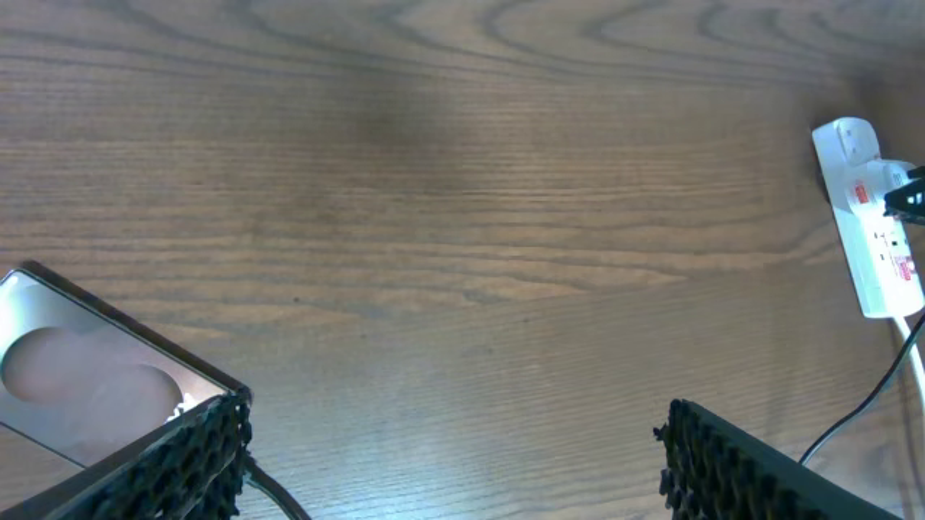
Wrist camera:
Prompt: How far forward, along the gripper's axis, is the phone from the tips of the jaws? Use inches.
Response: 6.0in

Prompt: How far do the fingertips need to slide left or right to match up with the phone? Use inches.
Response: left by 8.8in

